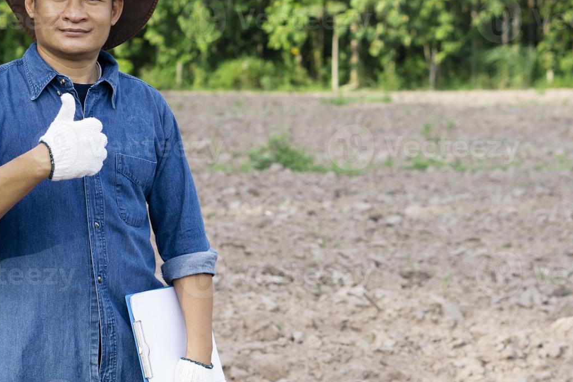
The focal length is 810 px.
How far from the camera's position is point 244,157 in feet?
28.1

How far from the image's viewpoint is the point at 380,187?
7.31m

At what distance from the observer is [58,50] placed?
173 centimetres

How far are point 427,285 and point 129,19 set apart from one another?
3.28 meters

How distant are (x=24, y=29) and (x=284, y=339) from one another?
7.71 feet

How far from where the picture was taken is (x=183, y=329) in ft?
6.09

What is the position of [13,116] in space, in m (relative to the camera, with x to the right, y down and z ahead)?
(-0.57, -0.16, 1.67)

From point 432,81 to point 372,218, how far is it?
13580mm

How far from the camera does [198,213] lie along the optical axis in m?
1.94

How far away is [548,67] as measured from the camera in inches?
773

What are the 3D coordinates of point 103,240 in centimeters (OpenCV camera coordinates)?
(-39, 11, 173)

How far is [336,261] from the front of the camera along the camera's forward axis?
16.8ft

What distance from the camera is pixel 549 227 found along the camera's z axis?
20.0 ft

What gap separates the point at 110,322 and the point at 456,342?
2.67m

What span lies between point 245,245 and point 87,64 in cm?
353

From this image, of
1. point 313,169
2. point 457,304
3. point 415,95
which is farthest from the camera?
point 415,95

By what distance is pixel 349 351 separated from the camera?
12.8 ft

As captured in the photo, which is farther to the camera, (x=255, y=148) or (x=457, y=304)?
(x=255, y=148)

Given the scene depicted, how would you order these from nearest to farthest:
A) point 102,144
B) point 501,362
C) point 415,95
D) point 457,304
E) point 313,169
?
point 102,144, point 501,362, point 457,304, point 313,169, point 415,95

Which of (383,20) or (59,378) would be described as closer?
(59,378)

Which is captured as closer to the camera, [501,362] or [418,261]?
[501,362]

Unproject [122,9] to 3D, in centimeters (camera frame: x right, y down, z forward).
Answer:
(-39, -44, 192)

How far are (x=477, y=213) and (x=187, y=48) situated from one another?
13562 mm
